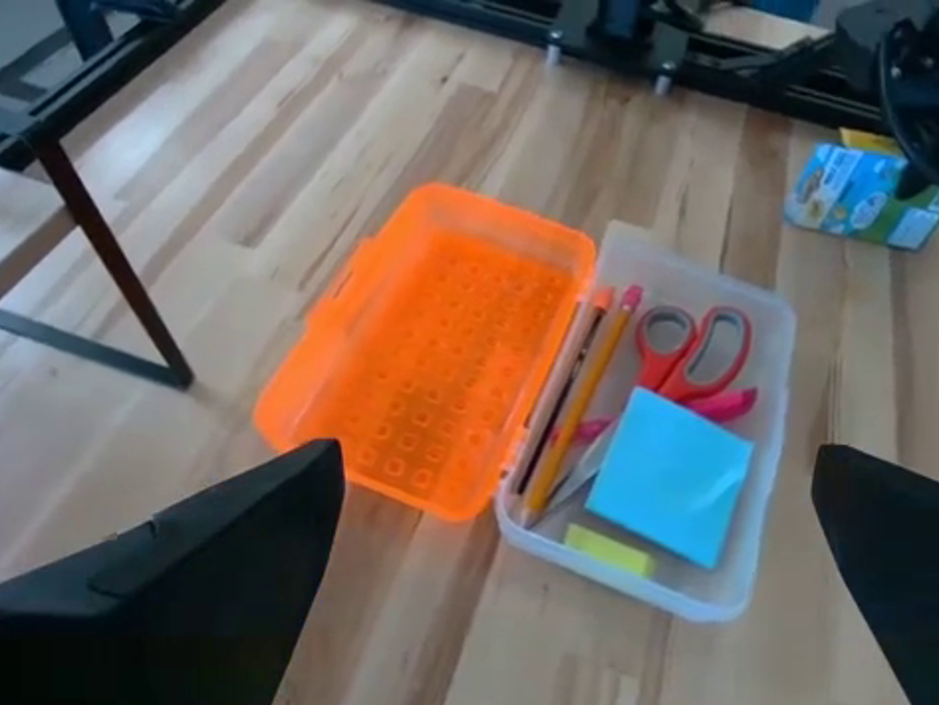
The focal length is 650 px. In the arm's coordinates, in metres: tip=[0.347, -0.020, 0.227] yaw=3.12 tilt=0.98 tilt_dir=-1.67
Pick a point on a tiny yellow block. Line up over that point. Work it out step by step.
Tiny yellow block: pixel (608, 551)
Going straight down, the gripper lands at: (500, 702)
Gap right in the picture ≈ 0.053 m
Gap up in the picture ≈ 0.071 m
Picture right, in the arm's axes = (cos(yaw), sin(yaw)) = (cos(3.12), sin(3.12)) = (-1.000, 0.022)
Picture up, in the arm's axes = (-sin(yaw), cos(yaw)) = (-0.022, -1.000)
Move = gap right · picture right + gap up · picture up = 0.053 · (-1.000, 0.022) + 0.071 · (-0.022, -1.000) = (-0.055, -0.070) m
New position = tip + move = (0.347, -0.020) + (-0.055, -0.070) = (0.292, -0.090) m
Distance to move = √((-0.055)² + (-0.070)²) = 0.089 m
Lined up already (within 0.02 m)? 0.089 ≥ 0.02, so no
